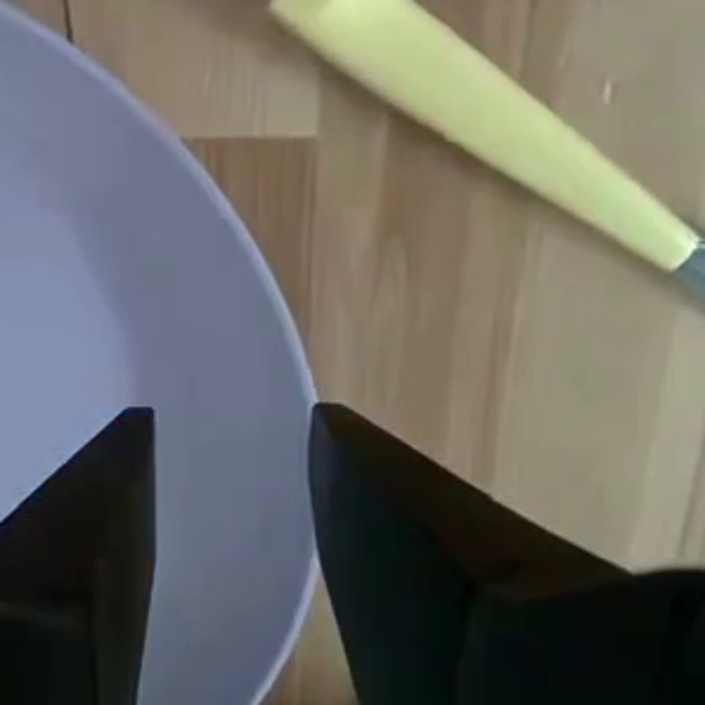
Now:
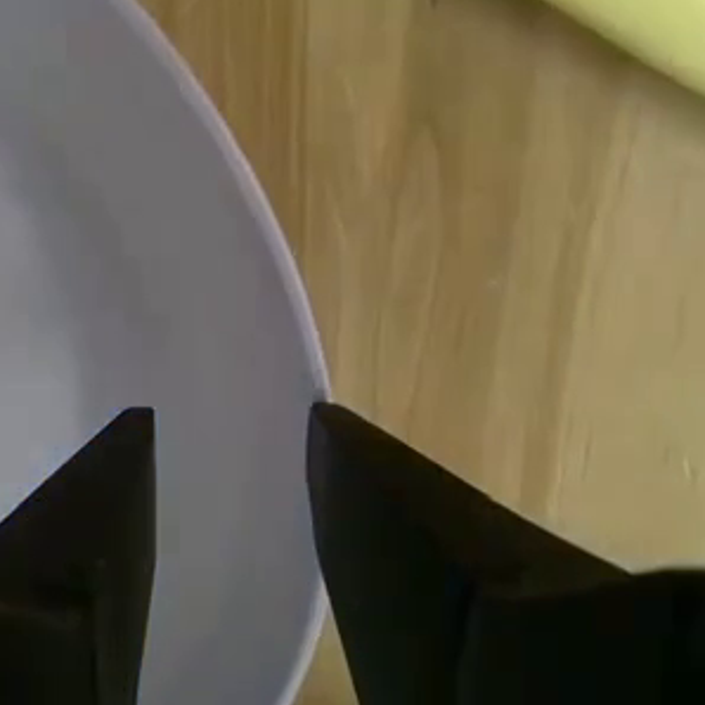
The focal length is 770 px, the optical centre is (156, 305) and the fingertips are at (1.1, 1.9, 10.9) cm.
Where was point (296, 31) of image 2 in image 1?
[308, 168]
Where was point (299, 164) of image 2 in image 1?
[308, 260]
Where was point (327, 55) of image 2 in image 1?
[329, 185]
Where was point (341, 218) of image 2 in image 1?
[337, 298]
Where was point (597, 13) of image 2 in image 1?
[508, 168]
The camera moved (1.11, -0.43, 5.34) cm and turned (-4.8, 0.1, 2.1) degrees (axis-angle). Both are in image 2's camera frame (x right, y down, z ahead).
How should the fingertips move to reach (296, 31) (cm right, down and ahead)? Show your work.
In image 1: (308, 168)
Lens distortion: small
Without the rotation = (308, 168) rotated by (4.8, -0.1, -2.1) degrees = (303, 95)
Disparity in y = 95 − 31 = 64 px
Pixels from centre = 95 − 305 = -210 px
Depth = (focal length × move down − pixels from centre × move ahead) / disparity = (770 × (-0.43) − (-210) × 5.34) / 64 = (-331.1 − (-1121.4)) / 64 = 790.3 / 64 = 12.3 cm
Right of the camera = (x − centre x) × depth / focal length = (296 − 156) × 12.3 / 770 = 2.2 cm
Down from the camera = (y − centre y) × depth / focal length = (31 − 305) × 12.3 / 770 = -4.4 cm
Offset = (right, down, depth) − fingertips = (2.2, -4.4, 12.3) − (1.1, 1.9, 10.9) = (1.1, -6.3, 1.4) cm
Between the fingers? no
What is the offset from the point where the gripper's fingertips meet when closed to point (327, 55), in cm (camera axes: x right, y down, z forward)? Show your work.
In image 1: (329, 185)
Lens distortion: small
Without the rotation = (329, 185) rotated by (4.8, -0.1, -2.1) degrees = (325, 112)
Disparity in y = 112 − 55 = 57 px
Pixels from centre = 112 − 305 = -193 px
Depth = (focal length × move down − pixels from centre × move ahead) / disparity = (770 × (-0.43) − (-193) × 5.34) / 57 = (-331.1 − (-1030.62)) / 57 = 699.52 / 57 = 12.3 cm
Right of the camera = (x − centre x) × depth / focal length = (327 − 156) × 12.3 / 770 = 2.7 cm
Down from the camera = (y − centre y) × depth / focal length = (55 − 305) × 12.3 / 770 = -4.0 cm
Offset = (right, down, depth) − fingertips = (2.7, -4.0, 12.3) − (1.1, 1.9, 10.9) = (1.6, -5.9, 1.4) cm
Between the fingers? no
